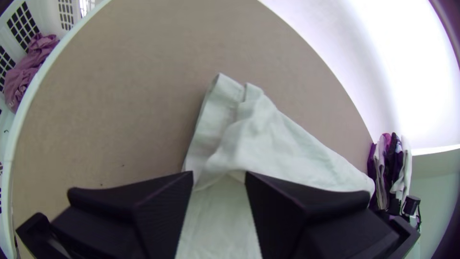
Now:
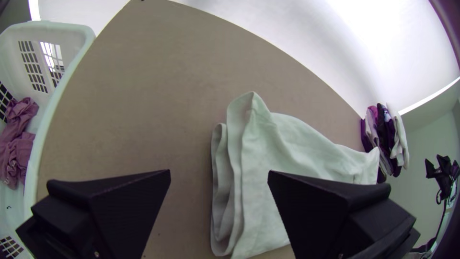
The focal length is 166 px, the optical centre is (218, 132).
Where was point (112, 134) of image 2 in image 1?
[115, 63]
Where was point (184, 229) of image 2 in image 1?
[149, 170]
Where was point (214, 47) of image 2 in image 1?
[237, 17]
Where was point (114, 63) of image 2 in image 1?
[138, 8]
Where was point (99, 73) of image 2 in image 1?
[122, 13]
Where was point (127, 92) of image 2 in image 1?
[141, 32]
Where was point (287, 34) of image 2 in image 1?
[317, 31]
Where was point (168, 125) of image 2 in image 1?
[168, 68]
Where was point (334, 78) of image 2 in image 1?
[355, 91]
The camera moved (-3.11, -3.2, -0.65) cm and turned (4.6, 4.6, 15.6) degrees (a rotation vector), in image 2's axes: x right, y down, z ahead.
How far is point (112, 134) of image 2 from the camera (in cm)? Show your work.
In image 1: (115, 63)
Lens distortion: too large to triangulate
Depth by eye ≈ 14.5 cm
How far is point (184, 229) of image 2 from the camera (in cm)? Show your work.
In image 1: (149, 170)
Lens distortion: too large to triangulate
Depth by eye ≈ 14.8 cm
